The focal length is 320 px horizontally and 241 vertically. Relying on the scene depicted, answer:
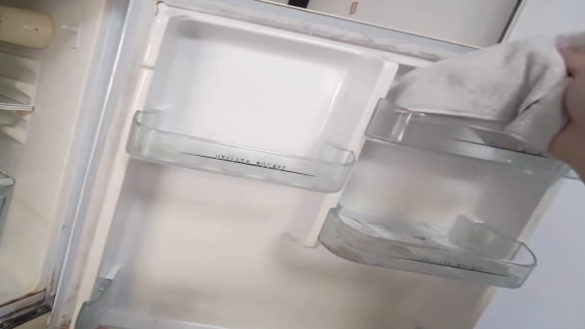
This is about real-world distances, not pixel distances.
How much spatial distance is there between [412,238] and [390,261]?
0.105 metres

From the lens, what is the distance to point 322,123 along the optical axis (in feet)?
1.178

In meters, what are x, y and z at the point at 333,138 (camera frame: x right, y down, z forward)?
(0.043, -0.039, 0.368)

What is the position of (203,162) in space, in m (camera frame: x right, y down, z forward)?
(-0.074, -0.002, 0.254)

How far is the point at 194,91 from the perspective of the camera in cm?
31.2

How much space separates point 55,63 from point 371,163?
423 mm

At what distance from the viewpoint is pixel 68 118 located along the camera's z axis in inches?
13.36

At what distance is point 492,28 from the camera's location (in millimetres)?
1052

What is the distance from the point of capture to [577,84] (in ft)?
0.827

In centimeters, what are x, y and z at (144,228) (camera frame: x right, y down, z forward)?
(-17.9, 10.4, 37.2)

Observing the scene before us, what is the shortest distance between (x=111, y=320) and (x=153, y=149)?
1.115ft

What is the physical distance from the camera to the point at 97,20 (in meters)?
0.296

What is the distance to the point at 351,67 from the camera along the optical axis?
1.110 feet

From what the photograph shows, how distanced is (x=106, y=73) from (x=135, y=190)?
0.186 metres

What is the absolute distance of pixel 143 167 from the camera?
0.338 meters

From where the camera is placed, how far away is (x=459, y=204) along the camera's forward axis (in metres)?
0.433
